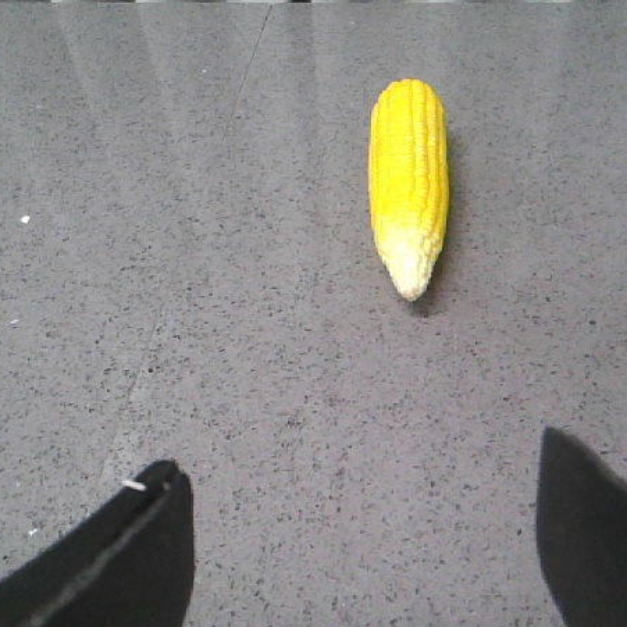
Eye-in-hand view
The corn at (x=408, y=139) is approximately 4.5 cm in width.
